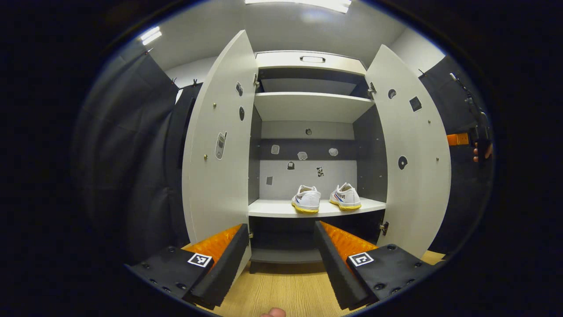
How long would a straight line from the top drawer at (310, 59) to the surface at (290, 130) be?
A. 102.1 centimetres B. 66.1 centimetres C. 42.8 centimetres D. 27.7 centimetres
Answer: C.
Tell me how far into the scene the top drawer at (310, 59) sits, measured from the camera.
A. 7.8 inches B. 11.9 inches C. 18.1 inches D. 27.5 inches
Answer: C.
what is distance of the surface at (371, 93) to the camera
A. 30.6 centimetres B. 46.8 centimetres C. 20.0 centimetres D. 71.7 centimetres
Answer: B.
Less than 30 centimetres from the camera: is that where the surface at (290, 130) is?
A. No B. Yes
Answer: A.
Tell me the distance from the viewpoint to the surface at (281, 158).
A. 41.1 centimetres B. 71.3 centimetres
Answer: B.
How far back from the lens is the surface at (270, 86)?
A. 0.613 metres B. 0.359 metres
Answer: A.
